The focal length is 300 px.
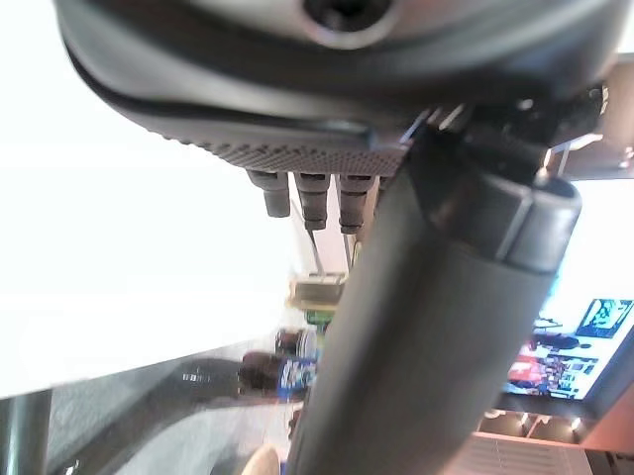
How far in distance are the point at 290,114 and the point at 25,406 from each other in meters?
0.224

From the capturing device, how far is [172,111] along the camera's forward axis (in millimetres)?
60

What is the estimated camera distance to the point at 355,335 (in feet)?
0.230

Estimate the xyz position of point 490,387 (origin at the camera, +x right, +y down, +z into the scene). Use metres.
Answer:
(0.032, 0.028, 0.060)

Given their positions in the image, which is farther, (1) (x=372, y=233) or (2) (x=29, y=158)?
(2) (x=29, y=158)

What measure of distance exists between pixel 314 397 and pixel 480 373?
48 millimetres

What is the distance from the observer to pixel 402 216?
0.066 meters

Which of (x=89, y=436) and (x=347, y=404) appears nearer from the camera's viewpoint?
(x=347, y=404)

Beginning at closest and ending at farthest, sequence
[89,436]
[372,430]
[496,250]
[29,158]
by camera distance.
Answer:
[496,250] < [372,430] < [29,158] < [89,436]

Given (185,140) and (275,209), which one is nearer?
(185,140)

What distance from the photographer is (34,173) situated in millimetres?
153

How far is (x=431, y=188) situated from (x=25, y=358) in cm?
21.8

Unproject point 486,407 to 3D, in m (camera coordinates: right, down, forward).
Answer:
(0.033, 0.034, 0.064)

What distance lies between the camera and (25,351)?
157 millimetres

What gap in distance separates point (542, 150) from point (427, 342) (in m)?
0.039

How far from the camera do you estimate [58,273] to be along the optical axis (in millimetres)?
165

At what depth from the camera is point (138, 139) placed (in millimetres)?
221

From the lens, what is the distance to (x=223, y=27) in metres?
0.045

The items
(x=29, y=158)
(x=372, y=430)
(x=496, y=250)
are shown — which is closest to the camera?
(x=496, y=250)

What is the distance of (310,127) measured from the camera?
61 millimetres

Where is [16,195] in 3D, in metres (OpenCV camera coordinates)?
(-0.157, -0.027, 0.148)

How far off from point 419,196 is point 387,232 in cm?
1.1
